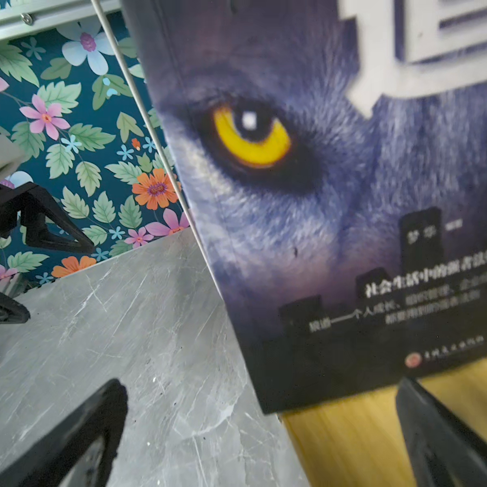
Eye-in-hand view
Question: Robot self-check: advance 0.036 meters in gripper direction; still short of the cover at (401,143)?
A) Yes B) No
Answer: B)

Question: need the TCP aimed at the cover, camera frame up or down?
A) up B) down
Answer: A)

Question: In order to align with the cover, should the arm translate left or right?
A) right B) left
Answer: A)

